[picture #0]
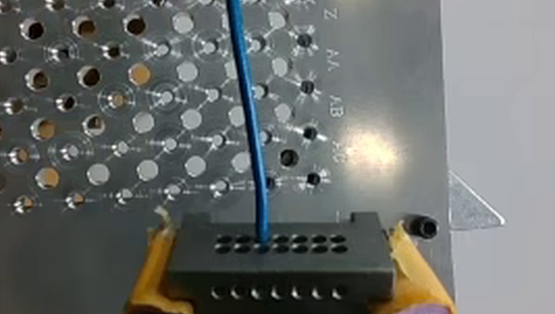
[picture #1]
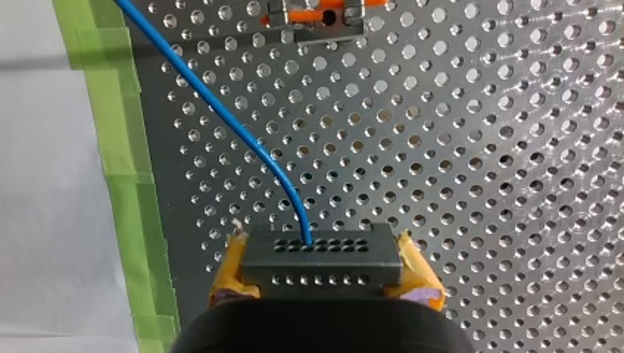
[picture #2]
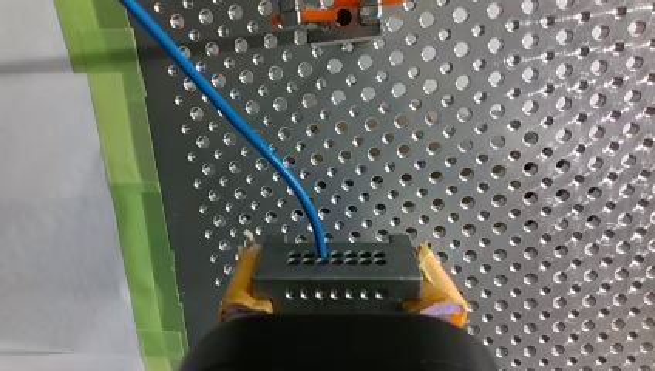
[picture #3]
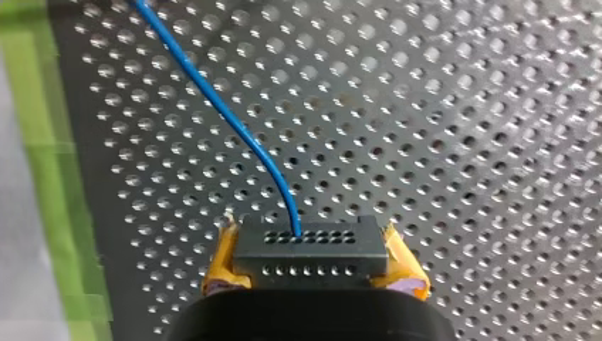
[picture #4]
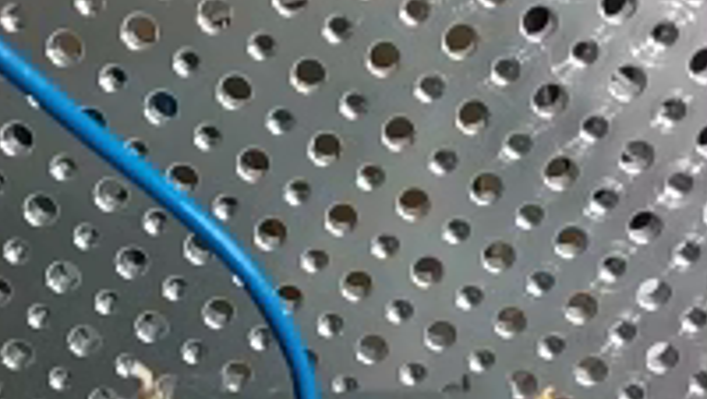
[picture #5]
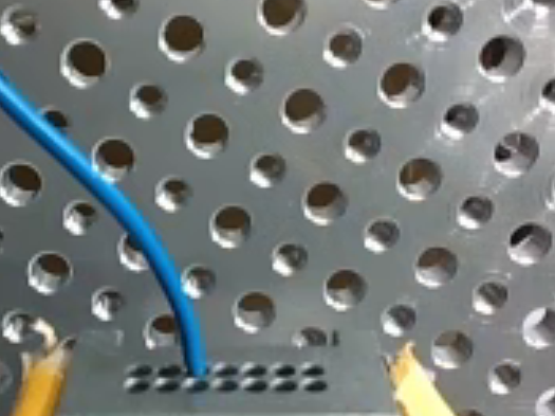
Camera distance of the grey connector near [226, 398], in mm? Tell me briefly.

Roughly 121mm from the viewpoint.

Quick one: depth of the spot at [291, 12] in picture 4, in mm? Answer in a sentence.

I'd estimate 278mm.

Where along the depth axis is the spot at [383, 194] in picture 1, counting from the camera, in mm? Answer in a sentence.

I'd say 327mm.

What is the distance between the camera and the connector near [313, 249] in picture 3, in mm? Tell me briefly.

123mm from the camera.

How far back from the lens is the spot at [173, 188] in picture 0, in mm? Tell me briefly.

262mm.

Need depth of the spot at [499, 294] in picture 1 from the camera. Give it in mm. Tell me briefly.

Looks like 340mm.

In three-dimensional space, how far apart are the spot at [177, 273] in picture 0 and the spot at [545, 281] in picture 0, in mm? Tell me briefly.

About 239mm apart.

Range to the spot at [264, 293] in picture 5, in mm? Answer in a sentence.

The depth is 205mm.

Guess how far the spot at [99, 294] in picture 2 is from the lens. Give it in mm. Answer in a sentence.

It's roughly 389mm from the lens.

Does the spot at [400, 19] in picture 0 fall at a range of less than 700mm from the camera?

Yes

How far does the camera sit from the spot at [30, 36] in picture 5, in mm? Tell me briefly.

Maybe 187mm.

